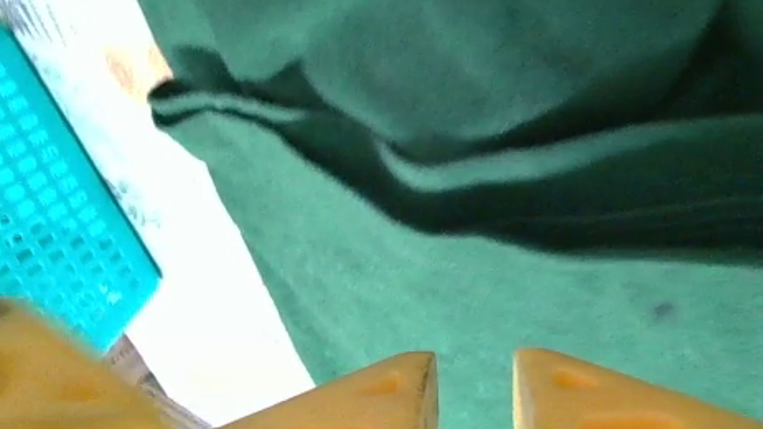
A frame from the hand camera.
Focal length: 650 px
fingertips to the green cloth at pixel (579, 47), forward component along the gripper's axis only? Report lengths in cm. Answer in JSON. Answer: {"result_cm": 4.1}
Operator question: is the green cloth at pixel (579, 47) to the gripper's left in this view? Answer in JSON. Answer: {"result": false}
